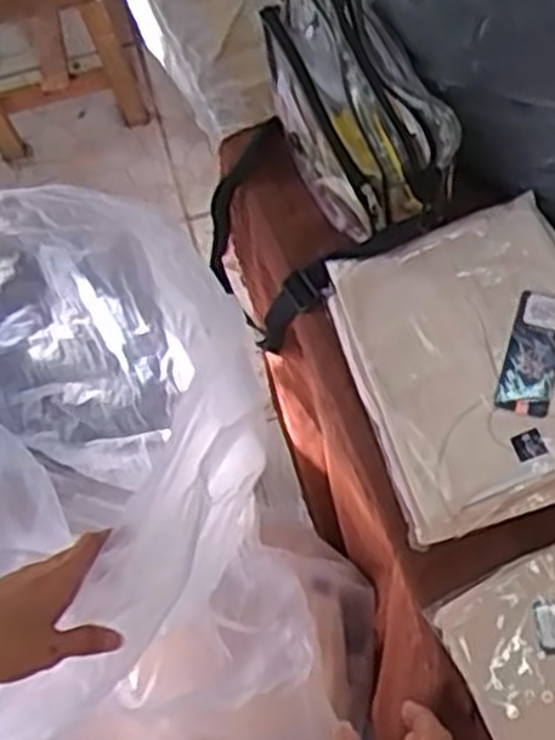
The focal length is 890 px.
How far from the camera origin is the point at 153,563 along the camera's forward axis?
2.207 ft

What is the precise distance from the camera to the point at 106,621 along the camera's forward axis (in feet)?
2.155

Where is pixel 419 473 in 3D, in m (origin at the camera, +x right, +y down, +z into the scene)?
(0.123, 0.089, 0.764)

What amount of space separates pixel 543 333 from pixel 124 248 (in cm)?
41.9

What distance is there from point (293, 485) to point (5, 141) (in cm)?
83.9

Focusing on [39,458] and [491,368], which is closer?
[491,368]

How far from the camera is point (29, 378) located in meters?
1.041

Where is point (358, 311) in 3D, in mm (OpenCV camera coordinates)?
(77, -55, 832)

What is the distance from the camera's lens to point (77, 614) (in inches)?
25.88

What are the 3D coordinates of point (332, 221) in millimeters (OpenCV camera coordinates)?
(56, -149, 896)

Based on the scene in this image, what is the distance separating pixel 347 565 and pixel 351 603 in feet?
0.218

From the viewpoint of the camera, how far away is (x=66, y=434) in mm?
1012

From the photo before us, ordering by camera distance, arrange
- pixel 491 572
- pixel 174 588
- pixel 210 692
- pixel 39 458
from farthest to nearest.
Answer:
1. pixel 39 458
2. pixel 210 692
3. pixel 491 572
4. pixel 174 588

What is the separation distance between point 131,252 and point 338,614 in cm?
51.1

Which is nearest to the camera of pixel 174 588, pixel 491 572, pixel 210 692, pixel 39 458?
pixel 174 588

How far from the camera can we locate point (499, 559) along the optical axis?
77.5cm

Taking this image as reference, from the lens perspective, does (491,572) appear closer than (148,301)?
Yes

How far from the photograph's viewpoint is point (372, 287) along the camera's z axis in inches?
32.83

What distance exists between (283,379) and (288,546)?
0.242m

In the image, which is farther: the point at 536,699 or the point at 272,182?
the point at 272,182

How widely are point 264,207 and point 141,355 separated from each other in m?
0.204

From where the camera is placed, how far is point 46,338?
1.009 metres

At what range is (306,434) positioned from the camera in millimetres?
1142
